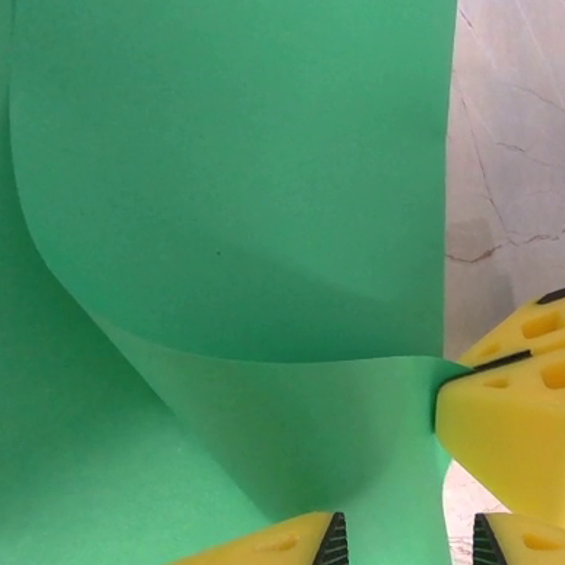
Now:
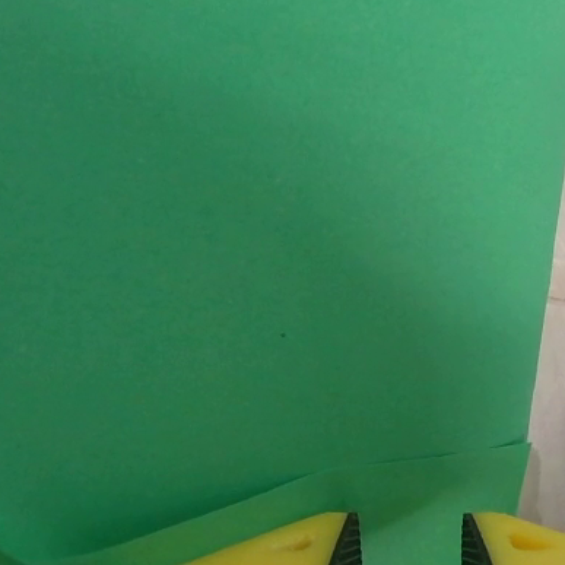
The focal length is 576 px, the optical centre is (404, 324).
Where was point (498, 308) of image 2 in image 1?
[413, 264]
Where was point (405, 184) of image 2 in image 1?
[334, 170]
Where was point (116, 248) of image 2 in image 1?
[137, 208]
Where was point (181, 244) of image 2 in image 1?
[179, 206]
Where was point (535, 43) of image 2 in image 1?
[435, 69]
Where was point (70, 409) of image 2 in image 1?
[109, 309]
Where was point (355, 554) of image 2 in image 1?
on the gripper
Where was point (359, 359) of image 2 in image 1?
[304, 293]
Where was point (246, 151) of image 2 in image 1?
[221, 147]
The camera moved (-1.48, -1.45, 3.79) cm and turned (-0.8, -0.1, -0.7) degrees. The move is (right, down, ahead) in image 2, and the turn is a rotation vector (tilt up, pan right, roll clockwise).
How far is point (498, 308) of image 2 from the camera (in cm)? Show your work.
Match in image 1: (413, 264)
Lens distortion: small
With the camera's turn undone = (413, 264) rotated by (0.8, 0.1, 0.7) degrees = (415, 256)
Disparity in x = 415 − 498 = -83 px
Pixels from centre = 415 − 404 = 11 px
Depth = (focal length × move right − pixels from centre × move ahead) ÷ disparity = (576 × (-1.48) − 11 × 3.79) ÷ (-83) = (-852.48 − 41.69) ÷ (-83) = -894.17 ÷ (-83) = 10.8 cm
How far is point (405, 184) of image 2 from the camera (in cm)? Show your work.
Match in image 1: (334, 170)
Lens distortion: small
With the camera's turn undone = (334, 170) rotated by (0.8, 0.1, 0.7) degrees = (337, 161)
Disparity in x = 337 − 405 = -68 px
Pixels from centre = 337 − 404 = -67 px
Depth = (focal length × move right − pixels from centre × move ahead) ÷ disparity = (576 × (-1.48) − (-67) × 3.79) ÷ (-68) = (-852.48 − (-253.93)) ÷ (-68) = -598.55 ÷ (-68) = 8.8 cm
